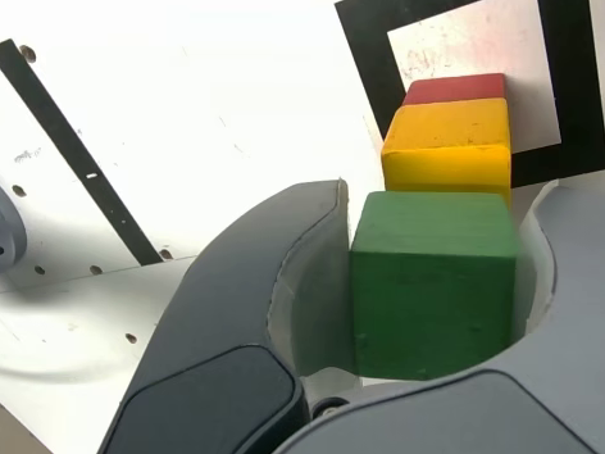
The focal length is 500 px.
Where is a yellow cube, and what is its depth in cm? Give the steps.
Position in the image: (444, 146)
Edge pixels: (382, 147), (509, 151)
Apparent size = sqrt((509 - 382)^2 + (151 - 147)^2) = 127 px
Physical size ≈ 3.8 cm
Depth = focal length * physical size / apparent size = 500 * 3.8 / 127 = 15.0 cm
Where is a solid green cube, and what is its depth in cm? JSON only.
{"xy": [432, 253], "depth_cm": 11.2}
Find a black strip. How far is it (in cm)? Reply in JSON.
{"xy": [13, 64], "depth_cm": 26.8}
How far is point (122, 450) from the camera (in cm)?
6.3
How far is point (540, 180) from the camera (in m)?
0.239
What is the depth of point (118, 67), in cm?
25.5
